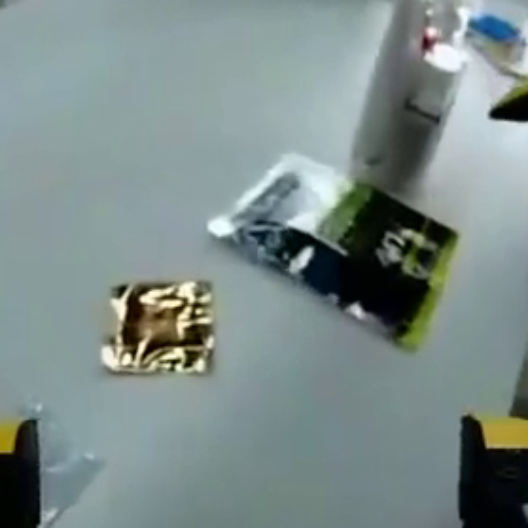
Question: Approaching the dark green-and-black pouch to sweep it over to the small gold foil sachet at (158, 328): come at it from the left or right, in camera terms?
Answer: right

Question: Were the dark green-and-black pouch swapped with the small gold foil sachet at (158, 328), would the dark green-and-black pouch move toward the left side of the frame?
Answer: yes

Question: If you rotated this photo by 180 degrees, would the small gold foil sachet at (158, 328) be the higher of the two, compared with the dark green-and-black pouch?
Answer: yes

